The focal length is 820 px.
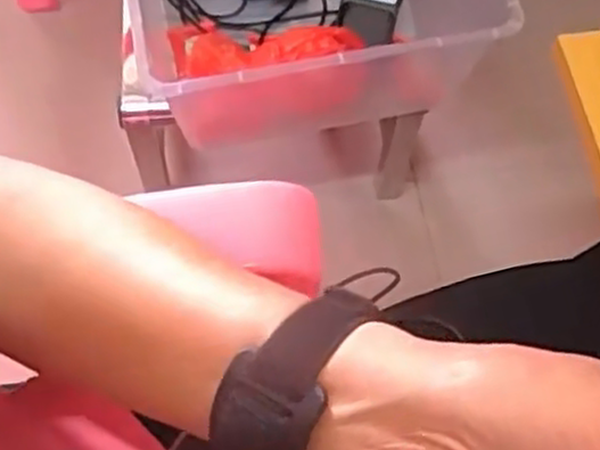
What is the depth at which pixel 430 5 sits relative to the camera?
0.802 m

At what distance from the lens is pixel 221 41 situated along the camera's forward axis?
691 millimetres

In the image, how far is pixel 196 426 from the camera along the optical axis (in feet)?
0.922

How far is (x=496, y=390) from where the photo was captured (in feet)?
0.744

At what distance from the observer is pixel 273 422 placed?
0.247 meters

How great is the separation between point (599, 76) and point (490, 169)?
0.516 meters

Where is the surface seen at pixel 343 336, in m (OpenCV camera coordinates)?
(0.014, 0.034, 0.255)

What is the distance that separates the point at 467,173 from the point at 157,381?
2.386 feet

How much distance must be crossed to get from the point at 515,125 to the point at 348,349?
0.729 metres

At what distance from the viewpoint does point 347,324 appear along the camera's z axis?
25.7 cm

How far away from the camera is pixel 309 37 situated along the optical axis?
66.6 centimetres

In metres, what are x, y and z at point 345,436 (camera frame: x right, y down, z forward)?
(0.013, 0.060, 0.240)

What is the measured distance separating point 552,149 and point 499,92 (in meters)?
0.089

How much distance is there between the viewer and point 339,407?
241 mm

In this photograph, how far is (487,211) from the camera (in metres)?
0.958

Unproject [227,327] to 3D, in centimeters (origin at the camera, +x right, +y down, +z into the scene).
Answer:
(-2.3, 3.2, 26.6)
